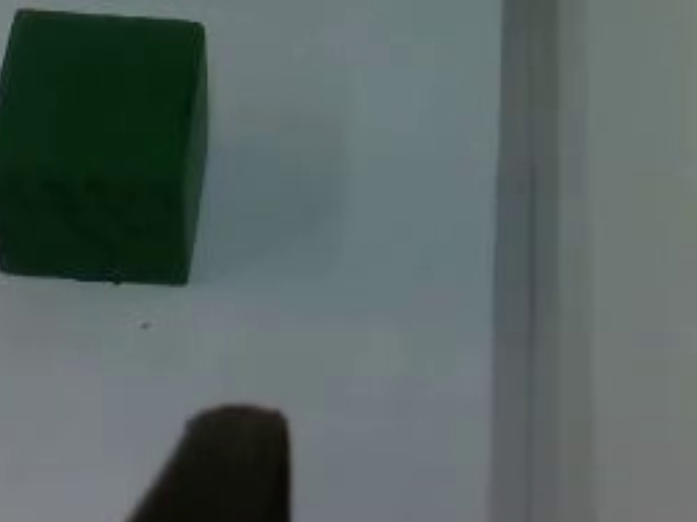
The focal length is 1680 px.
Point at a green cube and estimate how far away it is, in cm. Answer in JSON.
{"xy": [98, 147], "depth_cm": 39.7}
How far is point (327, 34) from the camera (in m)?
0.492
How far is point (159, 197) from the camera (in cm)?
40.0
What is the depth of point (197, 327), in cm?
42.6
